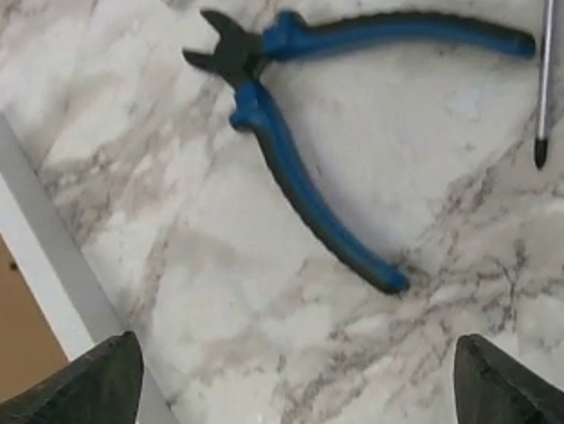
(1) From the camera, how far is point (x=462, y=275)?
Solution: 27.8 centimeters.
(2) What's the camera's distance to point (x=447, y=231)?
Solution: 28.2 centimeters.
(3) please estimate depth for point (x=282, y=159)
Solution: 29.8 centimeters.
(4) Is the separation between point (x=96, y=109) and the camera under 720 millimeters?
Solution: Yes.
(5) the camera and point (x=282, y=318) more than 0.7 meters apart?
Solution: No.
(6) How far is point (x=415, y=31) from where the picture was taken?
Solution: 27.8 centimeters.
